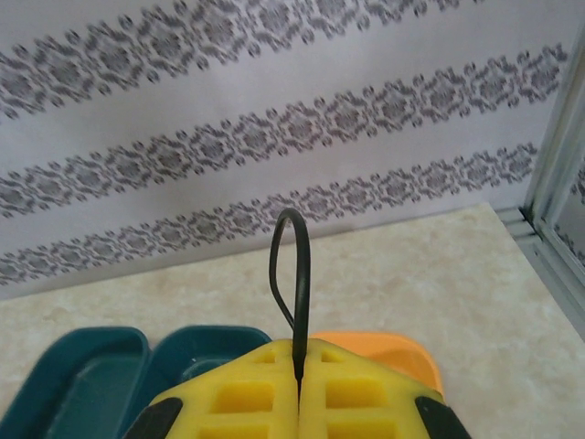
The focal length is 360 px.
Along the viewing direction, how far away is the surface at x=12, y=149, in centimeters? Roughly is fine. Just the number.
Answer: 45
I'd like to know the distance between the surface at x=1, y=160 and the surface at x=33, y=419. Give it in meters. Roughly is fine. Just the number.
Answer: 0.33
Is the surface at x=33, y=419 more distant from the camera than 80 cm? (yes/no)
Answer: no
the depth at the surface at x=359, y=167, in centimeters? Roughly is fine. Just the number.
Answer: 51
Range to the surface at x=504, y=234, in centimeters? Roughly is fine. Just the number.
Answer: 52
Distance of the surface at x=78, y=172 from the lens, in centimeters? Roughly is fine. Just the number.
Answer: 48
